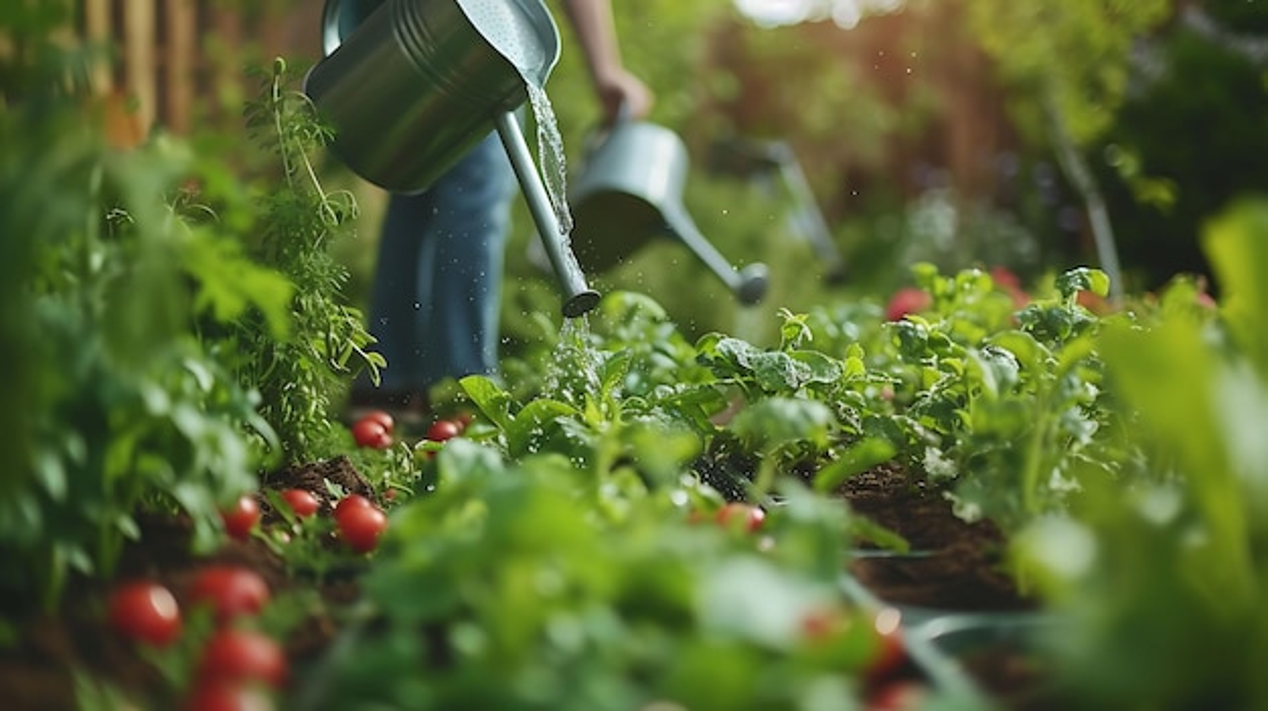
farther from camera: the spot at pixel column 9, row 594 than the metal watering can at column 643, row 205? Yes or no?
no
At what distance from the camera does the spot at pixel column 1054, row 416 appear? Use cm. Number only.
165.7
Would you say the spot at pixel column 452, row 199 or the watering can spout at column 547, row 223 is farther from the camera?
spot at pixel column 452, row 199
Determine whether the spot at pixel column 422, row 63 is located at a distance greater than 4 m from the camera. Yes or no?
no
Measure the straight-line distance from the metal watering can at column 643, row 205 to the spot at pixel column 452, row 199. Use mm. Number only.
323
